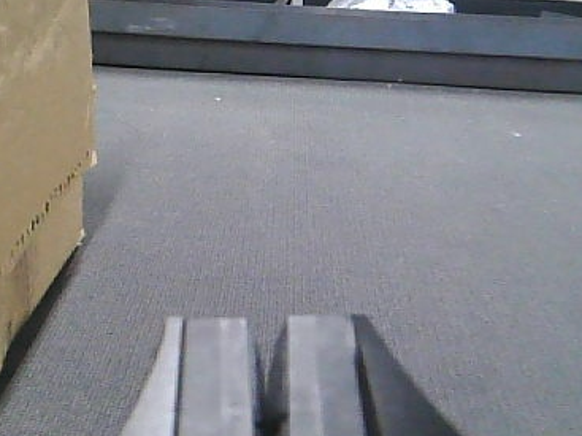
Measured in 3D, the distance from the dark rail at (x=422, y=43) to the point at (x=189, y=159) is 38cm.
The camera sees the dark rail at (x=422, y=43) at a depth of 91cm.
Measured from the camera, the closer of the point at (x=338, y=167) and the point at (x=110, y=11) is the point at (x=338, y=167).
Looking through the camera, the point at (x=325, y=275) is about 49cm away.
Seen from the camera, the point at (x=189, y=159) lies at a depth of 66cm.
As far as I can tell, the point at (x=532, y=127) is 80cm from the camera.
As the crow flies, the point at (x=338, y=417) to the point at (x=338, y=167) is 58cm.
Comparing the point at (x=338, y=417) and the point at (x=21, y=305), the more distant object is the point at (x=21, y=305).
